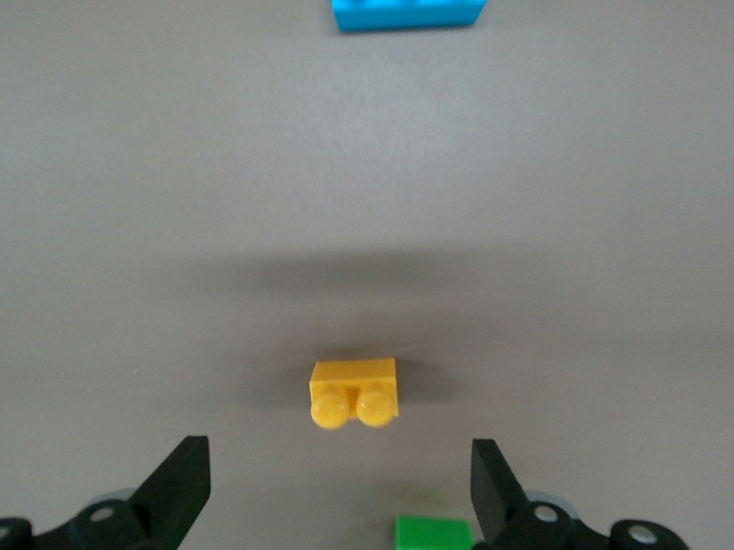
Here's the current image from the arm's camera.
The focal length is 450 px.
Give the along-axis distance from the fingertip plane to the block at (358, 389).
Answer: Still 6.3 in.
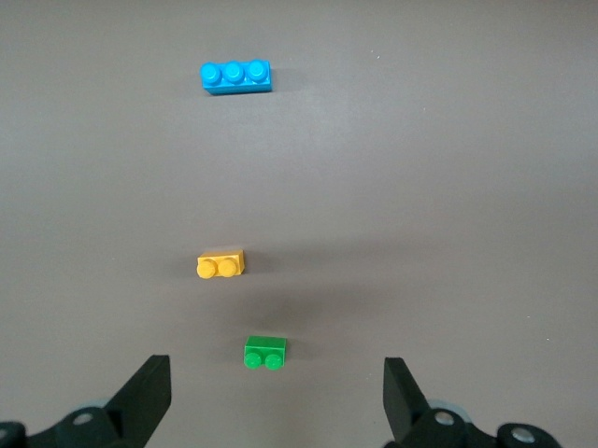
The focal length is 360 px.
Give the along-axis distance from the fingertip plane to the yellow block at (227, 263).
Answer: Still 14.5 in.
